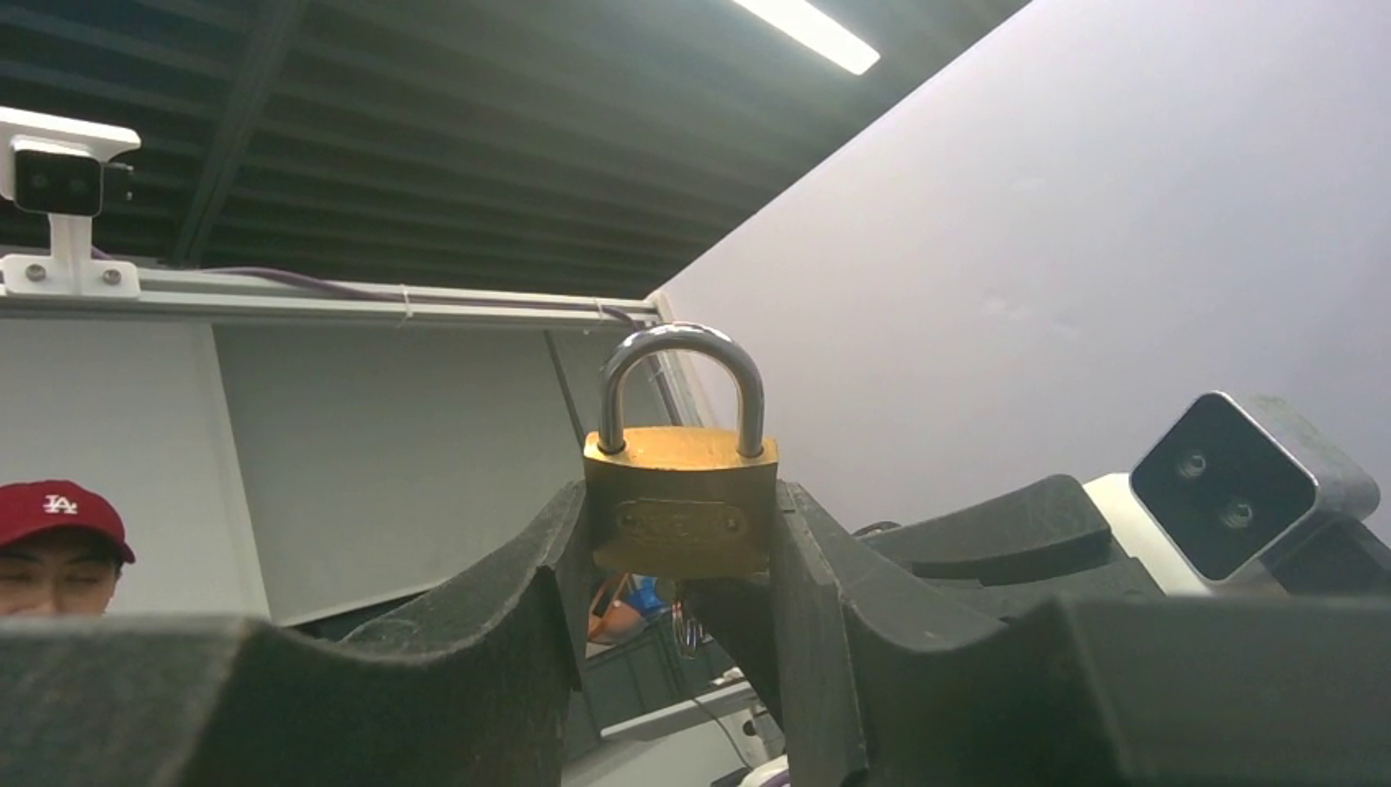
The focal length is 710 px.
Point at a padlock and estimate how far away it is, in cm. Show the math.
Position in the image: (678, 479)
Edge pixels: (680, 323), (680, 579)
Size in pixels = 579 - 323 = 256 px
Real size ≈ 5.1 cm
Distance from the camera = focal length * real size / size in pixels = 710 * 5.1 / 256 = 14.1 cm
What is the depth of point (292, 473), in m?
2.667
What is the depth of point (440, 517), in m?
2.893
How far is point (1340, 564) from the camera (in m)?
0.173
